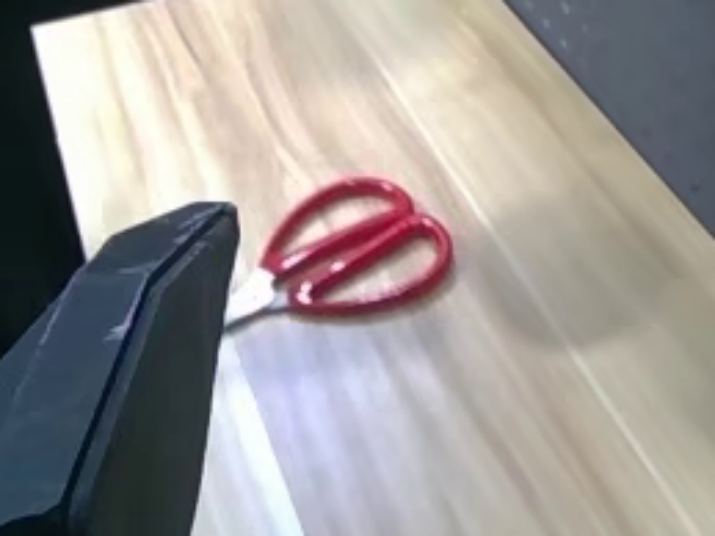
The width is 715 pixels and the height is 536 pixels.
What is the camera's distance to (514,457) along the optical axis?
1.504 feet

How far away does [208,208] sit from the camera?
0.408 ft

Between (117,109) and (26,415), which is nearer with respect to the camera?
(26,415)

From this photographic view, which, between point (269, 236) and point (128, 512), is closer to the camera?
point (128, 512)

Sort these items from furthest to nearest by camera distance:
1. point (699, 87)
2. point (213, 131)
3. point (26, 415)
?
1. point (213, 131)
2. point (699, 87)
3. point (26, 415)

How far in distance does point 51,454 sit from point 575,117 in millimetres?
559

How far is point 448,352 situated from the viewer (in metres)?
0.501

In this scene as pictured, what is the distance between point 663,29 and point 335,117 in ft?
0.652

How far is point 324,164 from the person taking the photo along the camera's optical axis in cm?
60.3

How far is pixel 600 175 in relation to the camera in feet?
1.904

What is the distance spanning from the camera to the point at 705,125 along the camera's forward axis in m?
0.514

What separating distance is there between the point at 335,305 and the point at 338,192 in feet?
0.268

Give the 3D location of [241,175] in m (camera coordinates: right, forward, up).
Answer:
(-0.061, 0.602, 0.051)

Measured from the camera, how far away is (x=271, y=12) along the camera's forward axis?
2.370ft

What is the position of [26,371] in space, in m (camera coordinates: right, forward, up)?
(-0.028, 0.096, -0.009)

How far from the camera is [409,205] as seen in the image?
56.1cm

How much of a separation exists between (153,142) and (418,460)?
0.869ft

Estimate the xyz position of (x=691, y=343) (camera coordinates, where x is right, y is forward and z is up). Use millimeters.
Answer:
(152, 492, -34)

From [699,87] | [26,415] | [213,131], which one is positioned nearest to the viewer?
[26,415]

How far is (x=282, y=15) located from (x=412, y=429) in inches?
13.81

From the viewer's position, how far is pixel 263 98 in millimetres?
652

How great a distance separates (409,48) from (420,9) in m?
0.048
